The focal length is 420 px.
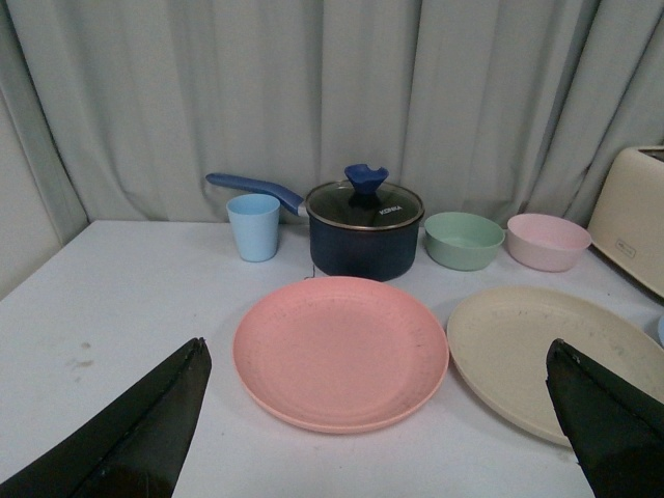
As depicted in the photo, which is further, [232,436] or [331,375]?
[331,375]

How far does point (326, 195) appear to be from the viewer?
0.608 m

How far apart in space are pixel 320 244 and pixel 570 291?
0.355 m

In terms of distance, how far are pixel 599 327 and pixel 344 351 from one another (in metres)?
0.299

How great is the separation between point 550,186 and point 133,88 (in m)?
0.648

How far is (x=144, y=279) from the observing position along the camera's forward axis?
1.900 ft

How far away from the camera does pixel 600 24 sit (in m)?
0.531

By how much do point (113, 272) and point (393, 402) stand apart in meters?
0.436

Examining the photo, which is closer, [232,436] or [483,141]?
[232,436]

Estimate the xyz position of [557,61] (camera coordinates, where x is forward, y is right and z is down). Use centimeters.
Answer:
(55.0, 30.3, -25.9)

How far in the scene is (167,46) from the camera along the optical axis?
0.539 m

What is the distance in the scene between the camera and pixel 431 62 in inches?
21.37

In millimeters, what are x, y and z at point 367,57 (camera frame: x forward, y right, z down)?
(547, 48, -262)

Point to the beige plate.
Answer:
(508,348)

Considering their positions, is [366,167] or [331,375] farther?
[366,167]

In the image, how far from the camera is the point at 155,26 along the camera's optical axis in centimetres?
52.6

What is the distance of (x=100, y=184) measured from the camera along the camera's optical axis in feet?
2.198

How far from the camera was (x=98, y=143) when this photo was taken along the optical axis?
24.37 inches

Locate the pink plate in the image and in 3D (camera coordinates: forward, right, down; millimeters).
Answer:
[340, 351], at (461, 10, 107)
